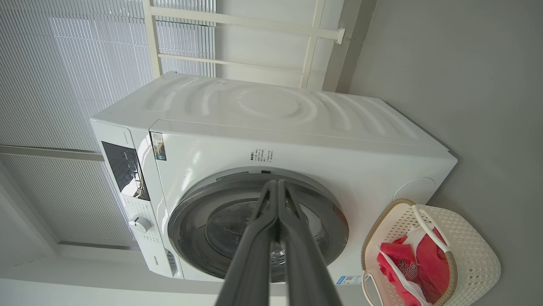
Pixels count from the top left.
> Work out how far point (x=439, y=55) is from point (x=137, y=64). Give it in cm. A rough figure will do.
Looks like 156 cm.
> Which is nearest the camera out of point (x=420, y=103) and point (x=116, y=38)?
Point (x=420, y=103) is closer to the camera.
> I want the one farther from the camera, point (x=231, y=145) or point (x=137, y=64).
Point (x=137, y=64), by depth.
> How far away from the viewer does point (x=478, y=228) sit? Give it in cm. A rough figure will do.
Its depth is about 44 cm.
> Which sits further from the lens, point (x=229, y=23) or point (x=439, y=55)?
Point (x=229, y=23), I'd say.
